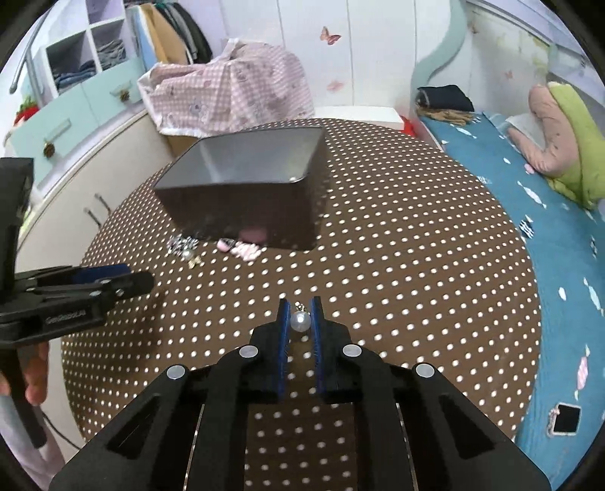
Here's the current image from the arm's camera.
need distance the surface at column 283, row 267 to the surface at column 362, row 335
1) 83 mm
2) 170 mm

1

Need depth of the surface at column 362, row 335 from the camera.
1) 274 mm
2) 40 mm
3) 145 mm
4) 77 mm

3

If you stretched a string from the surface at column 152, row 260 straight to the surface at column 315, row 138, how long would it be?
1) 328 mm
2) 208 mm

2

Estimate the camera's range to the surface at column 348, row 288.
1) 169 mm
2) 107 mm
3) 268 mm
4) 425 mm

1

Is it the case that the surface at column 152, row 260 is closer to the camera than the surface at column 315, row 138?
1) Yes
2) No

2

